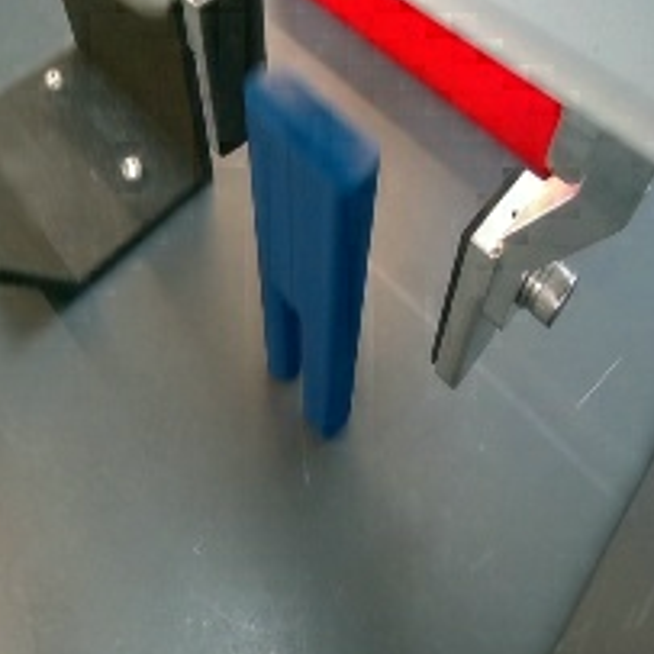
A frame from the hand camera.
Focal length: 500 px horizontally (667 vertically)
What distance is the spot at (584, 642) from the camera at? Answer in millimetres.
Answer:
Around 156 mm.
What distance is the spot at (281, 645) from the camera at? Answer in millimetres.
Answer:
Around 165 mm.
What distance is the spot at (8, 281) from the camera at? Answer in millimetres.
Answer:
Around 190 mm.
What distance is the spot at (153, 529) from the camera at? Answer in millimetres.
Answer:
Around 179 mm.
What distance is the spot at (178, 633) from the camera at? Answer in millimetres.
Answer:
Around 165 mm.
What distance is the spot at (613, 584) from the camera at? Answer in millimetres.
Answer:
Around 163 mm.
